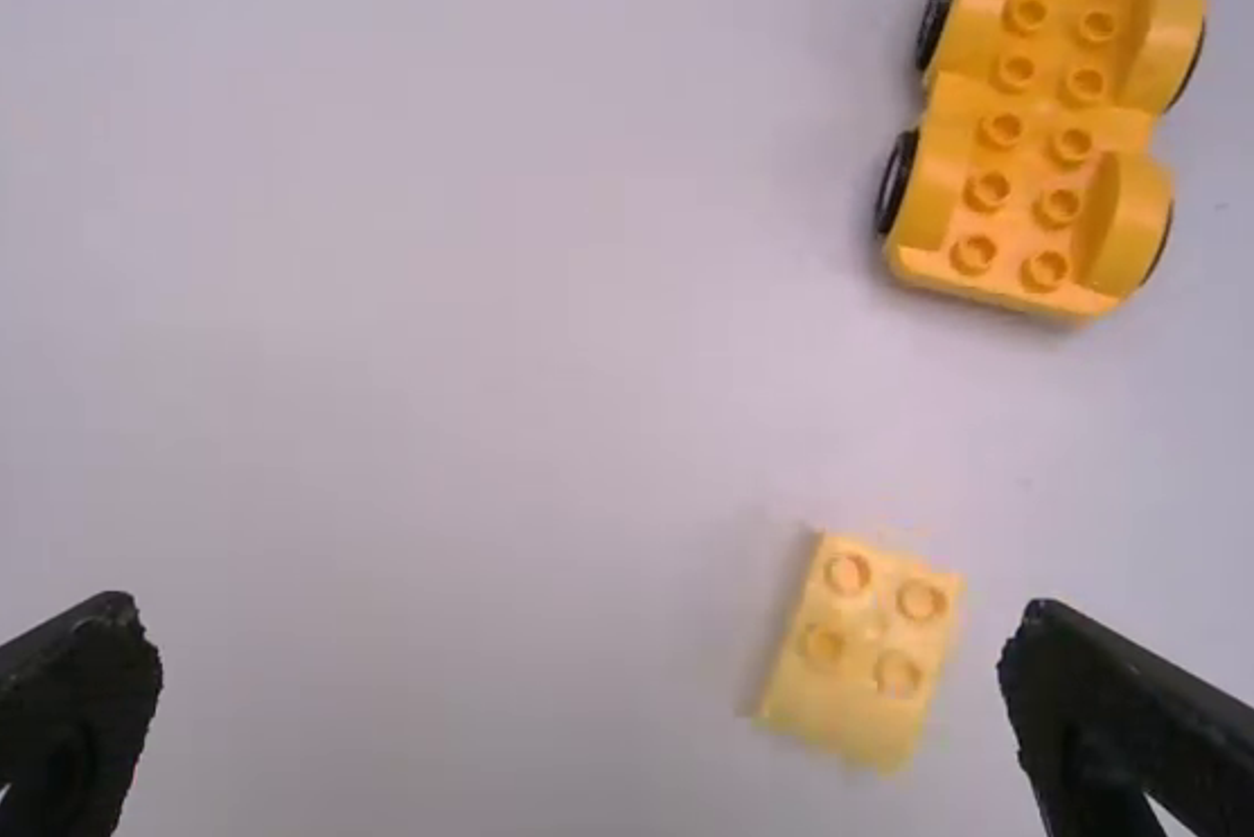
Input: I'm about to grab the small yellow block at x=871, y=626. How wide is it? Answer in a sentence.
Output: In reality, the small yellow block at x=871, y=626 is 3.2 cm wide.
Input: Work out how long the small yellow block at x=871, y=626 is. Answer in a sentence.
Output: Measured along its longest side, the small yellow block at x=871, y=626 is about 4.5 cm.
